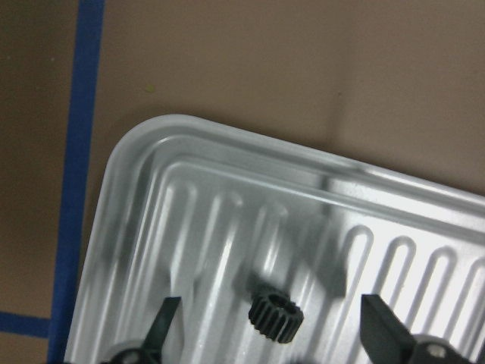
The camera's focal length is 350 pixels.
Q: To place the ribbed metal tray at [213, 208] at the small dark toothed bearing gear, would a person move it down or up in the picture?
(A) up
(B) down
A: B
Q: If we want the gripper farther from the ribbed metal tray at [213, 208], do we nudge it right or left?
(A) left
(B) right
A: B
